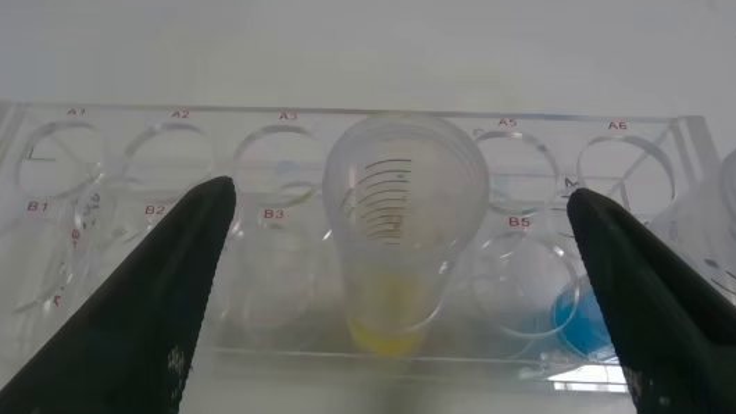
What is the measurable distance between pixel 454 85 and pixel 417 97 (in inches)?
0.90

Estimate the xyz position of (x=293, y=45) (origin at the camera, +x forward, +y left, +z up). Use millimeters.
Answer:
(270, 44, 96)

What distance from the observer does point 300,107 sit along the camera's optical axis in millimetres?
248

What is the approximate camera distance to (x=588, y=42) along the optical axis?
267mm

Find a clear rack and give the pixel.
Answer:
[47,253]

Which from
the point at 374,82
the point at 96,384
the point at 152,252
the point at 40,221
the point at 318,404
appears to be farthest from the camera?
the point at 374,82

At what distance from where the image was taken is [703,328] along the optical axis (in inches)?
3.05

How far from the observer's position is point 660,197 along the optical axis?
218 millimetres

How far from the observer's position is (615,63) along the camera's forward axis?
0.260 meters

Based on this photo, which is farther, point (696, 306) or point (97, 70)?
point (97, 70)

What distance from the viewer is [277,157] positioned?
0.185 meters

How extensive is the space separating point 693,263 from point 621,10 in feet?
0.799

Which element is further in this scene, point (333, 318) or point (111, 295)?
point (333, 318)

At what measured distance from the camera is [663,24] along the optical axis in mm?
274

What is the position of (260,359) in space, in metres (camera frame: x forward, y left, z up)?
(0.185, 0.045, -0.063)

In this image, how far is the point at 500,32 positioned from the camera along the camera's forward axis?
272mm

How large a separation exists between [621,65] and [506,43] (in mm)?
66

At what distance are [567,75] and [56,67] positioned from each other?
0.299m
